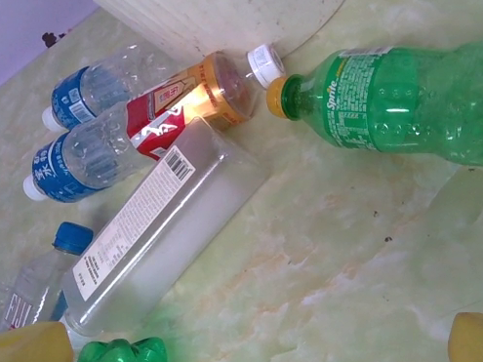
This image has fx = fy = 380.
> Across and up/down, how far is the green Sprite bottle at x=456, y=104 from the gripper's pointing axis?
You'd move 9.5 centimetres right and 3.3 centimetres up.
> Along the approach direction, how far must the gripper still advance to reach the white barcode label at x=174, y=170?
Still 17.5 centimetres.
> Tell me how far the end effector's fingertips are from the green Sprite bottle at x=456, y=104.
I'd put it at 14.9 centimetres.
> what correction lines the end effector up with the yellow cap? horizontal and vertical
Adjust 1.4 centimetres right and 1.9 centimetres up.
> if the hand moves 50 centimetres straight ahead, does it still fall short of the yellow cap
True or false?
False.
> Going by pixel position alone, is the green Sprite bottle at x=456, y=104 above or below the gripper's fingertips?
In the picture, the green Sprite bottle at x=456, y=104 is above the gripper's fingertips.
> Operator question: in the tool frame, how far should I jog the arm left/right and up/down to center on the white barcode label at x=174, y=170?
Move the gripper 5.5 centimetres left and 2.7 centimetres down.
